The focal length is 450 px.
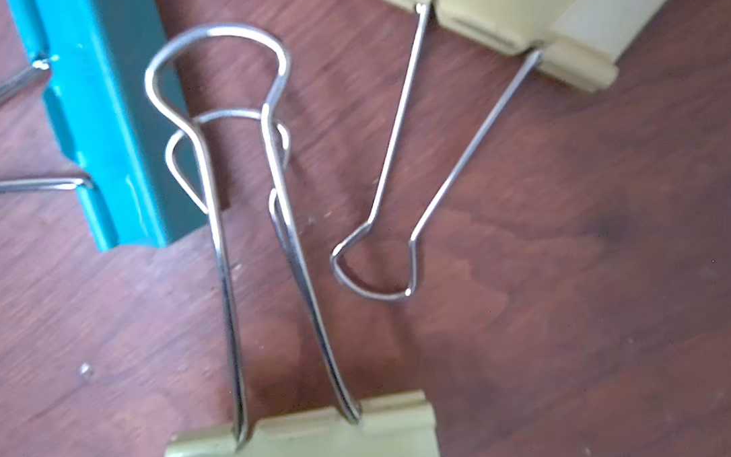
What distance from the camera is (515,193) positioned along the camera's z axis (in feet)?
0.331

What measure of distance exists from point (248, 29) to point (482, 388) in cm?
9.1

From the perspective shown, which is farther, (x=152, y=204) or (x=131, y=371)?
(x=131, y=371)

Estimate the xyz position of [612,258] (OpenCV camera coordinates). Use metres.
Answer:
(0.054, 0.006, 0.107)

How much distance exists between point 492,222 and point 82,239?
0.090 meters

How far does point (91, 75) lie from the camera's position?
2.89 inches

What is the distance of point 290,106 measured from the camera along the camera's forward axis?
92 mm

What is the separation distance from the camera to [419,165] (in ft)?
0.320

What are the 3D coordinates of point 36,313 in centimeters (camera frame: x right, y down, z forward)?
(-7.6, 1.8, 9.6)

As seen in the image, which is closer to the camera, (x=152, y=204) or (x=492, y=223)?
(x=152, y=204)

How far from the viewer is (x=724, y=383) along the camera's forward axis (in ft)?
0.383

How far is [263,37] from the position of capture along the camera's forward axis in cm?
8.9

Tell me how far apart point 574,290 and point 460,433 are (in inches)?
1.65

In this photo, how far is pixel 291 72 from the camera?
9.1 centimetres

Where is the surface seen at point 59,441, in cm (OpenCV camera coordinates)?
(-7.7, 5.0, 10.4)

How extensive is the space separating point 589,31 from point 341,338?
0.245 ft

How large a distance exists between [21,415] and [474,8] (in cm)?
13.2

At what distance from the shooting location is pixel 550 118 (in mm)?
98

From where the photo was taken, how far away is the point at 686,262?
10.9 centimetres

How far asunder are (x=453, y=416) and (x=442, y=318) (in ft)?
0.081
